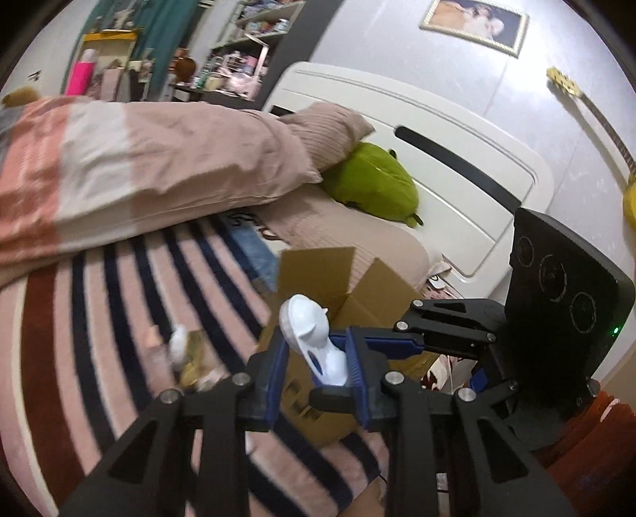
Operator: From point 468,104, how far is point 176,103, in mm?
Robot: approximately 983 mm
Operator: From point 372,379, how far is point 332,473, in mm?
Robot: approximately 248 mm
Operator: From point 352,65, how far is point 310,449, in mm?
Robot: approximately 1478 mm
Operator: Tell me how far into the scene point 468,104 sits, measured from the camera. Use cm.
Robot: approximately 64 cm
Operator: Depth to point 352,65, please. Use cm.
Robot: approximately 94 cm
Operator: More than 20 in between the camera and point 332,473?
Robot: no
